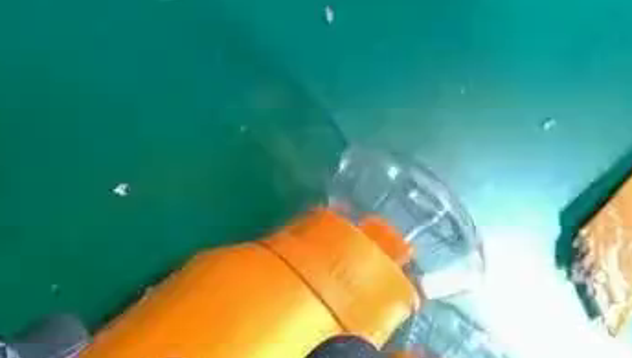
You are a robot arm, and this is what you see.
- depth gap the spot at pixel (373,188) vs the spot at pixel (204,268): 4.5 cm
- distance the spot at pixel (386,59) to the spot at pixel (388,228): 6.2 cm
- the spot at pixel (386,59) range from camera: 30.0 cm
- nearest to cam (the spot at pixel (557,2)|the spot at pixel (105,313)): the spot at pixel (105,313)
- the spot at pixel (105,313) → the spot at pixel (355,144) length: 11.4 cm
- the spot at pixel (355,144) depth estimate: 31.3 cm
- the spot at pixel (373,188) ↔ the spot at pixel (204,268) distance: 7.9 cm
